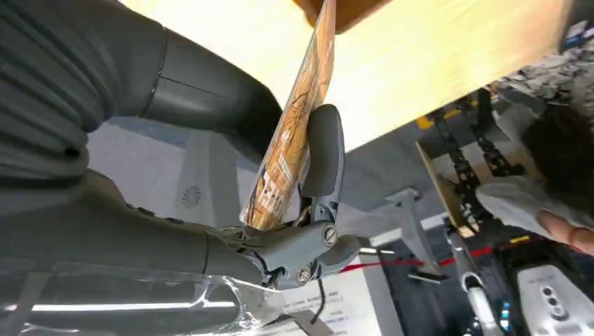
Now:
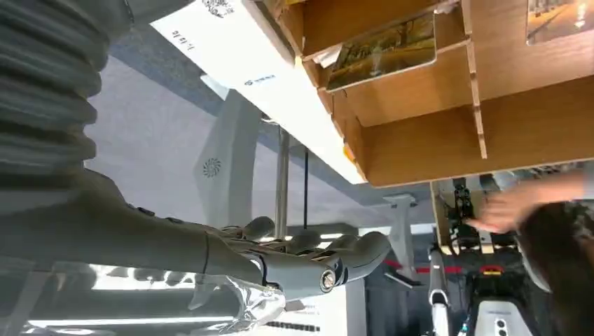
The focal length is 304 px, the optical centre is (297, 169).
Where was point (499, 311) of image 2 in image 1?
[541, 278]
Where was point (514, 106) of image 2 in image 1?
out of view
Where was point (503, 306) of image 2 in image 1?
[544, 272]
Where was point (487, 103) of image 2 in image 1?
out of view
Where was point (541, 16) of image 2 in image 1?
out of view
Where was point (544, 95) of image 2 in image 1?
out of view
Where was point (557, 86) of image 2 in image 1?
out of view
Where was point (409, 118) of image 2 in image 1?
out of view
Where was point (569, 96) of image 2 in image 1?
out of view
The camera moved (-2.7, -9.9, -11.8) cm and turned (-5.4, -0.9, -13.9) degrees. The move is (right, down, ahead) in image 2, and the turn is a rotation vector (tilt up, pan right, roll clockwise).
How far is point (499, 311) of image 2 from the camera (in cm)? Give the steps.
Match in image 1: (541, 278)
Lens distortion: small
Without the rotation = (541, 278) rotated by (5.4, 0.9, 13.9) degrees = (510, 302)
Disparity in x = 510 - 499 = 11 px
Pixels from centre = 510 - 297 = 213 px
Depth = (focal length * move right - pixels from centre * move ahead) / disparity = (304 * (-2.7) - 213 * (-11.8)) / 11 = (-820.8 - (-2513.4)) / 11 = 1692.6 / 11 = 153.9 cm
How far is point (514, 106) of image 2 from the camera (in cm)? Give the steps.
Match in image 1: out of view, so can't triangulate
Estimated depth: about 23.8 cm
